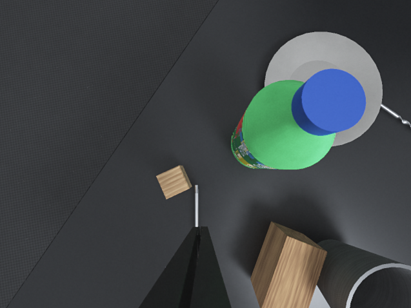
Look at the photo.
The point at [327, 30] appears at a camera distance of 10.8 inches.
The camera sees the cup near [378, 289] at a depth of 8.5 inches.
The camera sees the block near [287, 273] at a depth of 7.9 inches.
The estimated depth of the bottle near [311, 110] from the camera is 3.6 inches.
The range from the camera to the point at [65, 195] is 37.9 inches.
